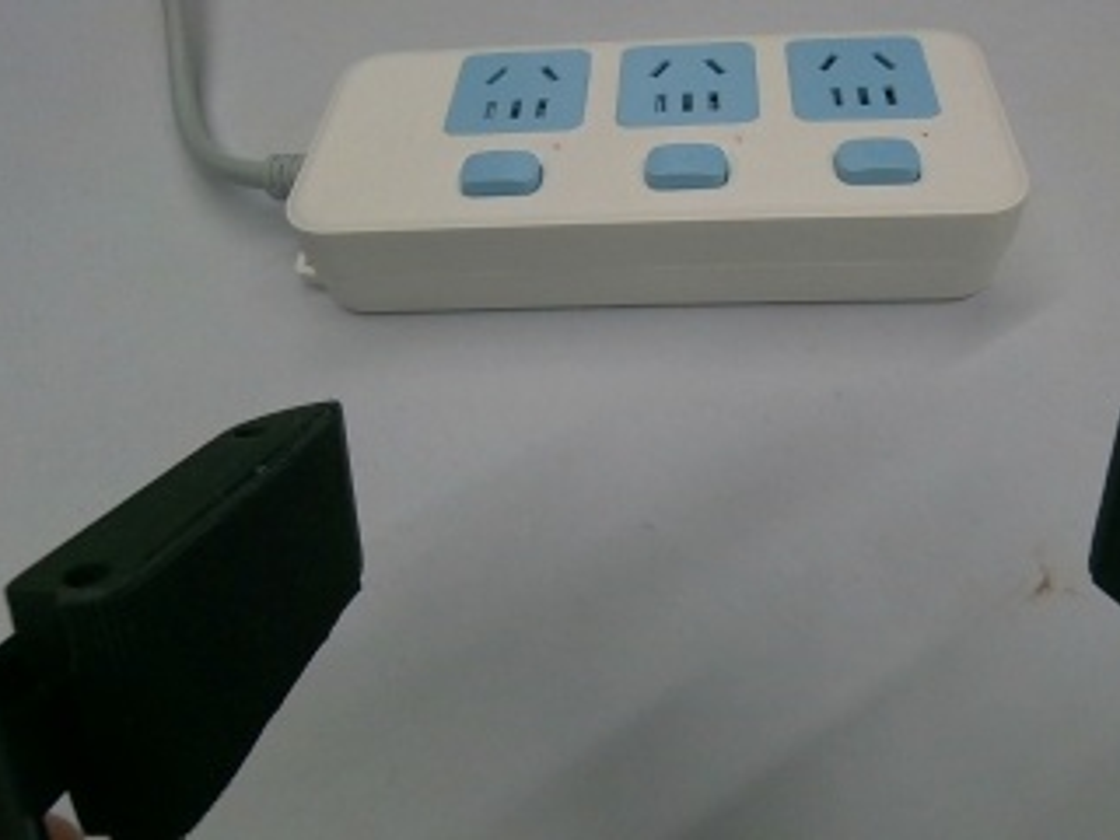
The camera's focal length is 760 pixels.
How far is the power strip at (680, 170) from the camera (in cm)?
17.2
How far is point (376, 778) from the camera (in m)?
0.13
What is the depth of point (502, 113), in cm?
18.4
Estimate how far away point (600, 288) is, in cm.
17.9
